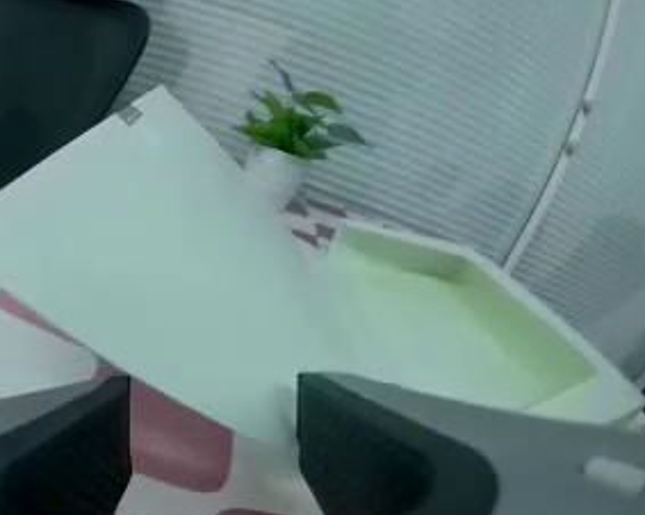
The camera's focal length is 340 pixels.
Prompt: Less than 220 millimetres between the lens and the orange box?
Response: not in frame

Prompt: At what distance from the camera does the spot at (388,251) appear?
Response: 483 millimetres

